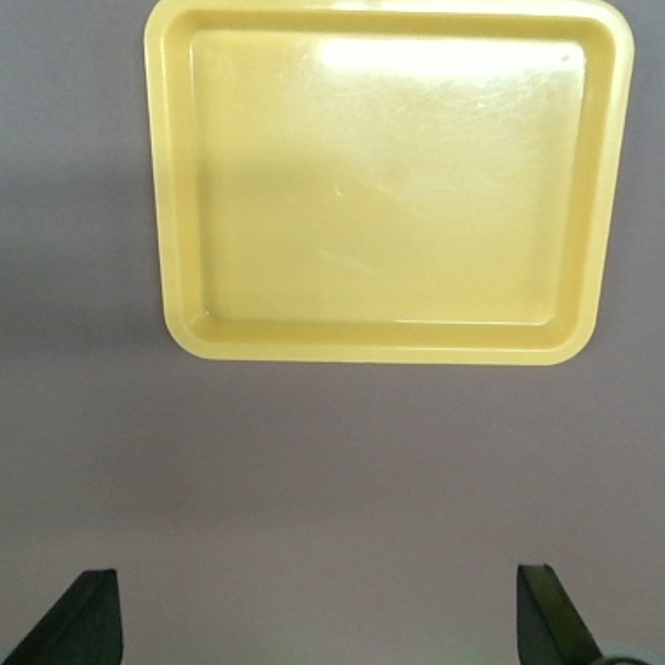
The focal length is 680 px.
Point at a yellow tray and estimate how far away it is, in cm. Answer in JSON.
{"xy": [385, 166], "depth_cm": 50.8}
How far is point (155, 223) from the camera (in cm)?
52.1
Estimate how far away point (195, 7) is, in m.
0.45
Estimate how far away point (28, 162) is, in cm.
50.6
